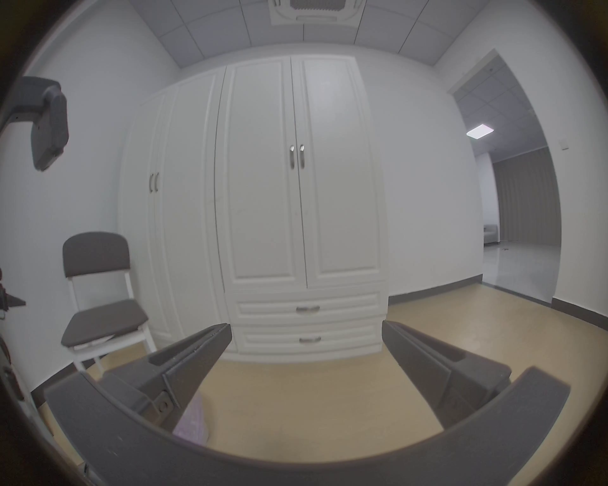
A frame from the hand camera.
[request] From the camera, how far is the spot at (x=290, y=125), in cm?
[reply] 67 centimeters
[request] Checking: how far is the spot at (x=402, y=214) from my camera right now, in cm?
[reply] 122 centimeters
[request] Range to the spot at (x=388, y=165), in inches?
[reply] 47 inches
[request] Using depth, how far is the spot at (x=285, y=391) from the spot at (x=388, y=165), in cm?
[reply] 164 centimeters
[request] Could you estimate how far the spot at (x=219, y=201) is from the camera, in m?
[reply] 0.69 meters
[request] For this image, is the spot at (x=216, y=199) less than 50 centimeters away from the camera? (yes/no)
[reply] no
